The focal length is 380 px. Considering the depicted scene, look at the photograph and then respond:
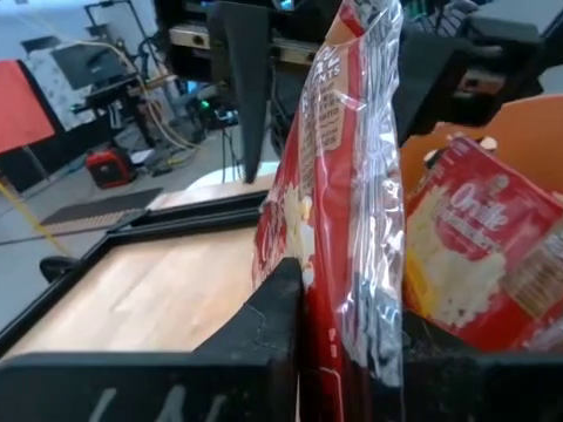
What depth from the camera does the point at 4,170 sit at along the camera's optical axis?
4966 millimetres

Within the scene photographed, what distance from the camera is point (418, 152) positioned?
1.008ft

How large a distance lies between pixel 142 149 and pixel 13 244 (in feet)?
5.843

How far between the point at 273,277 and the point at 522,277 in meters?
0.110

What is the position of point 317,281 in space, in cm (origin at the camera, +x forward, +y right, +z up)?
(7.9, 0.7, -1.5)

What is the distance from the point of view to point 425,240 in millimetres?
215

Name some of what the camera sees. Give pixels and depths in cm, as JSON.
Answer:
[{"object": "bag", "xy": [340, 201], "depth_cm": 7.9}, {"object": "basket", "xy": [557, 117], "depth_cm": 29.1}]

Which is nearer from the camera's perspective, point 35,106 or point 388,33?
point 388,33

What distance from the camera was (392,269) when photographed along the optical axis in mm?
66

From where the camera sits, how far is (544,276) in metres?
0.138

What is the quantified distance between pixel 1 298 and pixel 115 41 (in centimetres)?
306.1

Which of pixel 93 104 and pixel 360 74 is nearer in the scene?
pixel 360 74

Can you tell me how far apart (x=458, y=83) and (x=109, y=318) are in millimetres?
439

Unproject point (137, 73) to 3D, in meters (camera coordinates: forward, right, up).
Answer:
(4.340, -1.649, 1.580)

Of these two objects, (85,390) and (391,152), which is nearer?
(85,390)

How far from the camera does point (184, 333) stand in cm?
38.2

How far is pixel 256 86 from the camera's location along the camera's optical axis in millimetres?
169

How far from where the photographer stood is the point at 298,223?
9.8 cm
